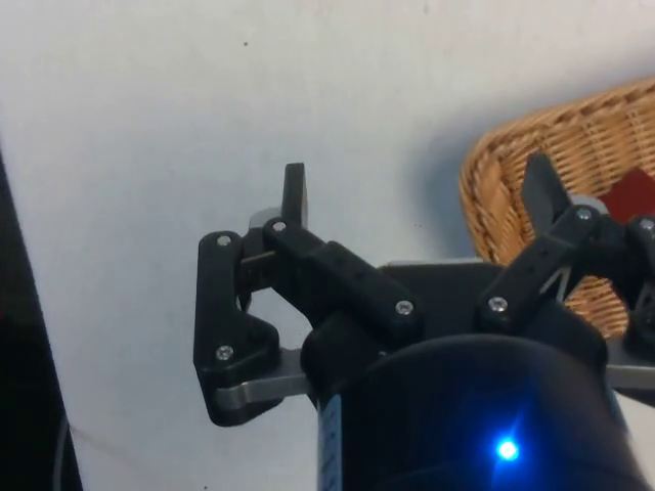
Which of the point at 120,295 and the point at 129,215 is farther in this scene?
the point at 120,295

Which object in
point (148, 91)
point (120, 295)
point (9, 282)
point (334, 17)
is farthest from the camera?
point (9, 282)

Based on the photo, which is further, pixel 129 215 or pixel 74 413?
pixel 74 413

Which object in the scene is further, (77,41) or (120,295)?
(120,295)

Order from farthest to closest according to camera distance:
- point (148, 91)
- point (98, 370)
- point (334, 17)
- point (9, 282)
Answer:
point (9, 282)
point (98, 370)
point (148, 91)
point (334, 17)

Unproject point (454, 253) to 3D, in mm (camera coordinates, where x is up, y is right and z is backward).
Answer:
(3, 92, -457)

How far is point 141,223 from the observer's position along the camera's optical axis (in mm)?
462

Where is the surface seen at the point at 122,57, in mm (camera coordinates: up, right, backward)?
(129, -134, -406)

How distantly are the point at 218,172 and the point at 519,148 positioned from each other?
0.204 meters

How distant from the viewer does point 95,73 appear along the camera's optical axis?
412mm

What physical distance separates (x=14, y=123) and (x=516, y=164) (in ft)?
1.117

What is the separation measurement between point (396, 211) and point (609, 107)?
6.10 inches

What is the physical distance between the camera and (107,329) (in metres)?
0.509

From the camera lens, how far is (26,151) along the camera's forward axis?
441 millimetres

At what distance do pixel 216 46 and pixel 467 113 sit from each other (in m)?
0.167

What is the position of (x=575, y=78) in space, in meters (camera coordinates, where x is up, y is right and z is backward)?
(0.112, 0.154, -0.394)

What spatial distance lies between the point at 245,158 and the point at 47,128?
13.7cm

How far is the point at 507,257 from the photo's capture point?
1.336 feet

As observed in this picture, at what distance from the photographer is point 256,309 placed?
0.491 meters

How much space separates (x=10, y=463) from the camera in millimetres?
1324

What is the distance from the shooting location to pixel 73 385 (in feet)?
1.764

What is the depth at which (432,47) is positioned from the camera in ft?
1.283

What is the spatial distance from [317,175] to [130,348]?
0.722ft
